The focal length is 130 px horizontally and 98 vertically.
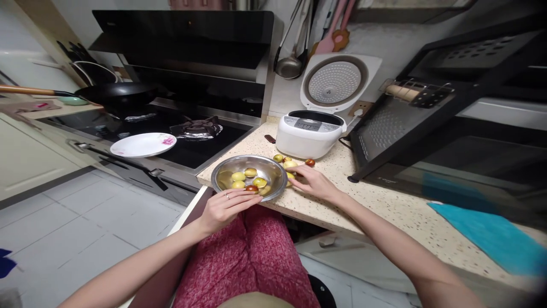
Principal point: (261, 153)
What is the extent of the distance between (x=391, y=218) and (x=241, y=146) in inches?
21.46

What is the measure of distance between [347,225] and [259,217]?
28.9 cm

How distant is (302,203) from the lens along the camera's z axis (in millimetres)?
360

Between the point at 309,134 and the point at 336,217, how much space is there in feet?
0.977

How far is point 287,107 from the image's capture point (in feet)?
2.498

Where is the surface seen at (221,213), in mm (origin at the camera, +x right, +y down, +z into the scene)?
(-74, 147, 246)

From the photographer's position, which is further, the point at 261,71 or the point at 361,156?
the point at 261,71

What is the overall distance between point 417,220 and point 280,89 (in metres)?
0.801

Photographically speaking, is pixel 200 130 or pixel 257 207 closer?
pixel 257 207

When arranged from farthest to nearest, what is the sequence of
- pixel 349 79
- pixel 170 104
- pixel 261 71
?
pixel 170 104 → pixel 261 71 → pixel 349 79

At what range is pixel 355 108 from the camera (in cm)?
60.8

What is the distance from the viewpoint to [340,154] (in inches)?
23.06

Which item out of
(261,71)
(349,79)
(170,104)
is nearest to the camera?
(349,79)

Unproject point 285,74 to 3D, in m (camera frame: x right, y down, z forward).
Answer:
(0.098, -0.425, 0.549)

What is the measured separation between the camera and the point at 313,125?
41.4 centimetres

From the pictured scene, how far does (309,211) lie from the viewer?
1.129 feet

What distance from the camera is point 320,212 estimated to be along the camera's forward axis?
344 mm

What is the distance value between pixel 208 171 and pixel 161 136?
1.042 feet

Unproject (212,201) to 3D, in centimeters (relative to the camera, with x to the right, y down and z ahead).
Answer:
(-10.0, 13.2, 27.5)

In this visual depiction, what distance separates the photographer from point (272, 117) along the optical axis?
2.652 ft

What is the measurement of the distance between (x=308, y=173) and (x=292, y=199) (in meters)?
0.113

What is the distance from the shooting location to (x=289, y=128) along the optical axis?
0.422 metres
